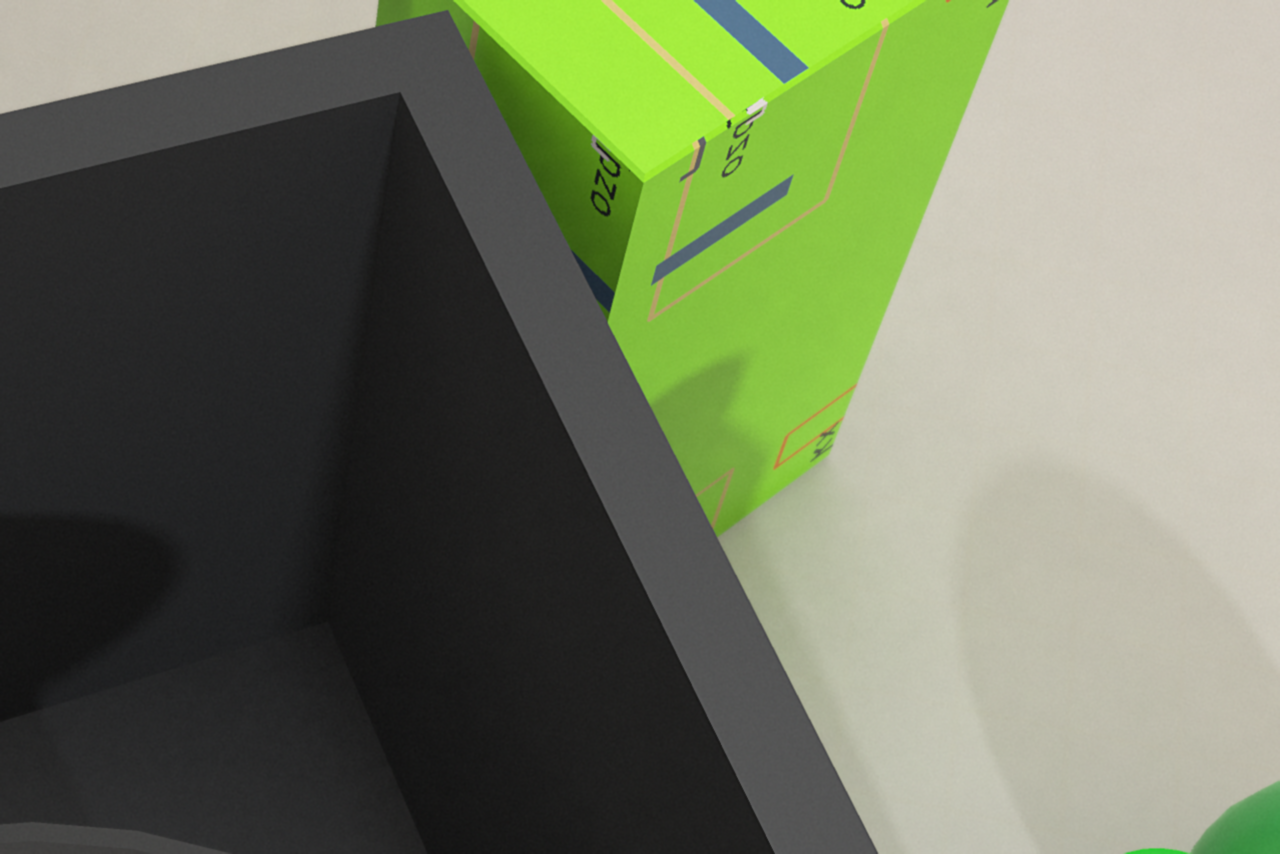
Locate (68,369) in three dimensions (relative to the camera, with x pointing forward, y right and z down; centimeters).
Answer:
(46.1, -9.2, -0.9)

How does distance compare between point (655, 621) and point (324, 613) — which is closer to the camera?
point (655, 621)

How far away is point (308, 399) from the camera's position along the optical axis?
0.500 metres

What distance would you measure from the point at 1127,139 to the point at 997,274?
0.185ft

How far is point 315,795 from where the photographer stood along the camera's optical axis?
0.553 metres

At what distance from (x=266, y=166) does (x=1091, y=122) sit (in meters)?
0.298

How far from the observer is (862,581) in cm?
60.3

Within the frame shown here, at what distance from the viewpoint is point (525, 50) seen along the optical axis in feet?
1.467

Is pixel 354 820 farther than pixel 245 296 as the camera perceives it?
Yes

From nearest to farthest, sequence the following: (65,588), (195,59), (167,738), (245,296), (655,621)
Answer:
(655,621)
(245,296)
(65,588)
(167,738)
(195,59)

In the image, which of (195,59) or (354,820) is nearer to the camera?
(354,820)

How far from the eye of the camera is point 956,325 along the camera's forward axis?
644mm

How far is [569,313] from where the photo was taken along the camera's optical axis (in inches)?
16.48

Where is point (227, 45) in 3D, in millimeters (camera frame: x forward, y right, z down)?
(655, -95, -87)

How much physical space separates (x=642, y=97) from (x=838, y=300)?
11.1 cm

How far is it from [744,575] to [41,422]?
0.179 m

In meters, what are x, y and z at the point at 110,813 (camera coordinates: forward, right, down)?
(0.544, -0.101, 0.074)

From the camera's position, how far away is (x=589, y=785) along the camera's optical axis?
443 millimetres

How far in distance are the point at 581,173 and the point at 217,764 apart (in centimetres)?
16.5

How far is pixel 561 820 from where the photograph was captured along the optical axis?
46.2 cm

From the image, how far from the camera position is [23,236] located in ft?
1.399

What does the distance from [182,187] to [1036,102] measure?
0.303 metres

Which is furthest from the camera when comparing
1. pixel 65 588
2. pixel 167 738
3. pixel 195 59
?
pixel 195 59
